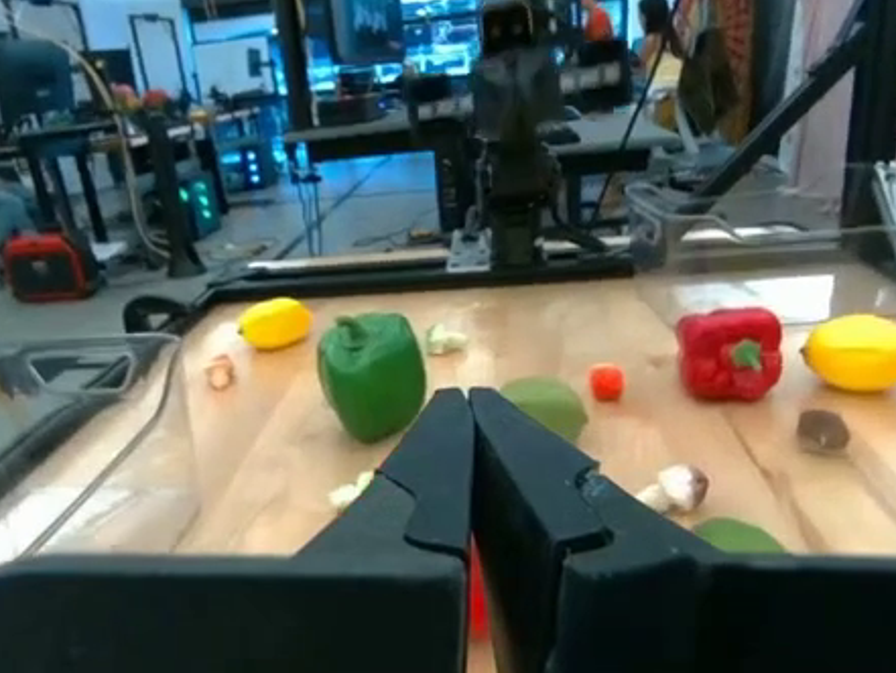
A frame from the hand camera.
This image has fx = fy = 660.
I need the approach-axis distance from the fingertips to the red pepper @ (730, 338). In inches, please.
approximately 13 in
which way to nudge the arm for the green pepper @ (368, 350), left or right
left
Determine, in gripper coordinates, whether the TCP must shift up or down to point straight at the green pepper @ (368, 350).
down
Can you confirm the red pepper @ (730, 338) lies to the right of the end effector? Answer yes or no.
yes
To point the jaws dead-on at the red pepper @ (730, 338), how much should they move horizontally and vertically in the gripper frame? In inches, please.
right 8 in, down 4 in
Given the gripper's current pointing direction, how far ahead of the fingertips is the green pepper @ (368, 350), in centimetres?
approximately 31 cm
